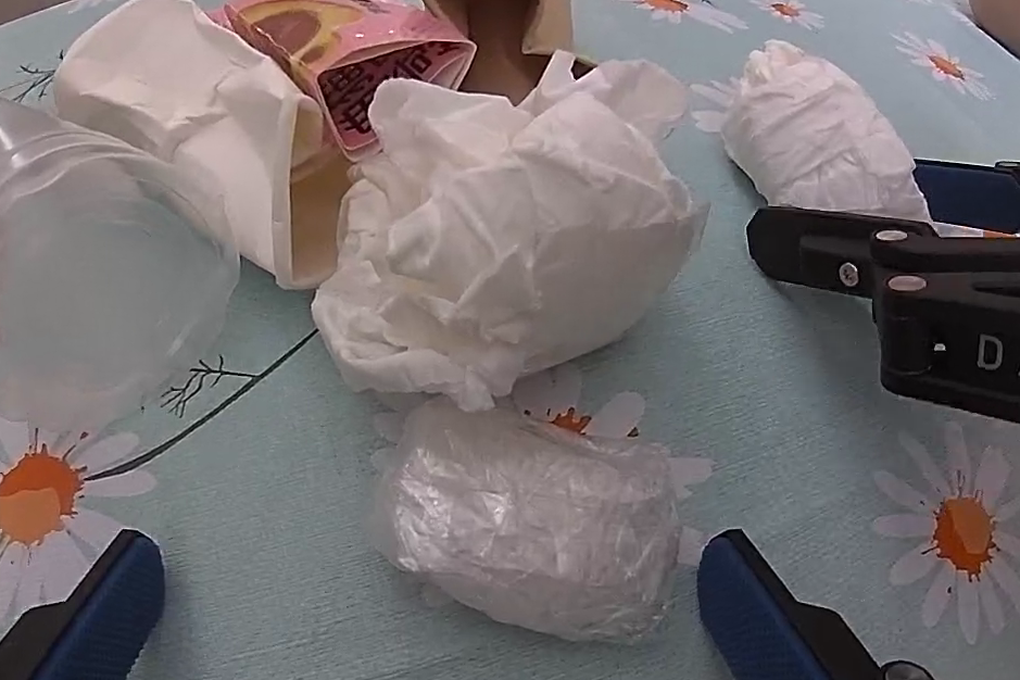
In real life, the white tissue near 504,241 is about 0.07 meters long.
The white tissue near 504,241 has a depth from the camera of 0.09 meters.
